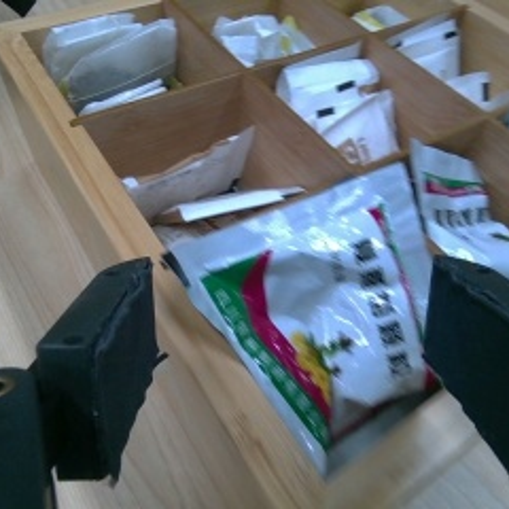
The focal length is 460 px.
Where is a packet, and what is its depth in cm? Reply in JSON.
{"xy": [310, 276], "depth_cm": 13.4}
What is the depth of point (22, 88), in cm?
17.1
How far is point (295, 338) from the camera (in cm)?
13.2
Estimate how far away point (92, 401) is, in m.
0.064
